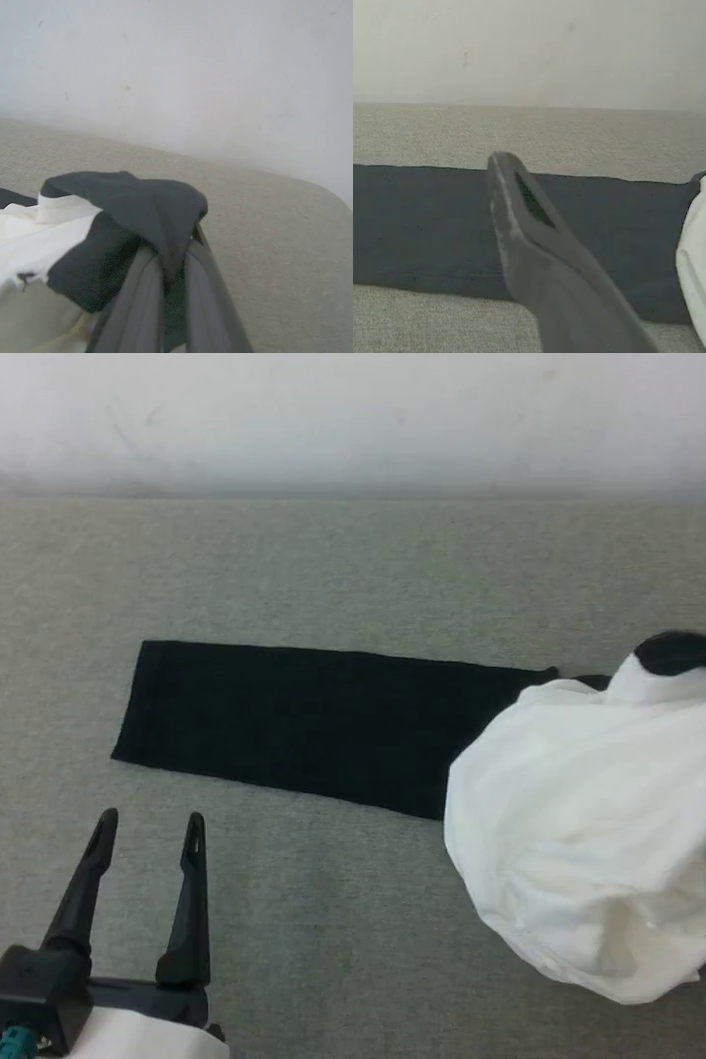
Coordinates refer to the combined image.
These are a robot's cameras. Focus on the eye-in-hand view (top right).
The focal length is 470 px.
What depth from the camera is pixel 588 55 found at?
24.25 inches

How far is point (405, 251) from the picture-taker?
0.883 feet

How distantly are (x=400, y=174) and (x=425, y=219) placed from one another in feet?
0.164

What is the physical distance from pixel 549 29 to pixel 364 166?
0.339m

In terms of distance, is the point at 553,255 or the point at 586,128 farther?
the point at 586,128

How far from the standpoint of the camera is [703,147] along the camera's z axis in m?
0.455

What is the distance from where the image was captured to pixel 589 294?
0.074 m

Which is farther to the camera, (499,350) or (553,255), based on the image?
(499,350)

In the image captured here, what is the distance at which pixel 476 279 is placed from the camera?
26.3 centimetres

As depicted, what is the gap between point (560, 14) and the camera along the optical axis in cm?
56.8

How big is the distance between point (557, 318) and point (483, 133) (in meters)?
0.336

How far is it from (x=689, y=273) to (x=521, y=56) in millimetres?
380

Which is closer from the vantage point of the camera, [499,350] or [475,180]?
[499,350]

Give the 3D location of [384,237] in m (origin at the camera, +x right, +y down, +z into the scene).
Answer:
(-0.084, 0.037, 0.273)

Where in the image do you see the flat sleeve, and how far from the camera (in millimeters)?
(398,226), 283 millimeters

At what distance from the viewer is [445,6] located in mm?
518

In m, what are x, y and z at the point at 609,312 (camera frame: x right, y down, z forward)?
(0.010, 0.018, 0.072)

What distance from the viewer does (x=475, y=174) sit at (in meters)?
0.344
